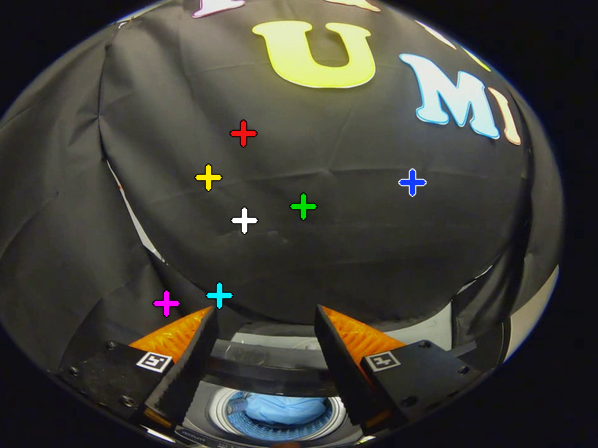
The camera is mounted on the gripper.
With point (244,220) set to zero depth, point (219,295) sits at 7 inches.
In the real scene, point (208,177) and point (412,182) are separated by 24 inches, point to point.
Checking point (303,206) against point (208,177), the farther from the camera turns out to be point (303,206).
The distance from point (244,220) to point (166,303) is 19 inches.
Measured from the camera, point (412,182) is 22 inches away.
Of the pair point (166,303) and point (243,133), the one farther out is point (166,303).
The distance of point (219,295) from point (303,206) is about 23 inches.
